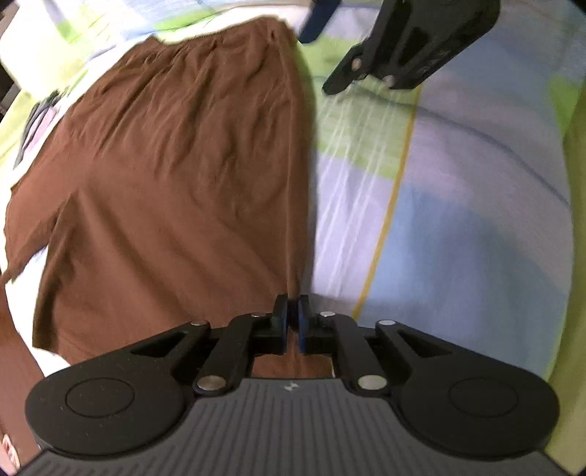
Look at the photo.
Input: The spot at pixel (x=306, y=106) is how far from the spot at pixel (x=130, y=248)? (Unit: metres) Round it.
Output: I get 0.18 metres.
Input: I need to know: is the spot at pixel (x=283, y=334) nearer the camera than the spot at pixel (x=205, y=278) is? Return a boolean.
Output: True
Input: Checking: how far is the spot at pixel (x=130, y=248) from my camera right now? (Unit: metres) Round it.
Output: The camera is 0.18 metres from the spot at pixel (x=130, y=248).
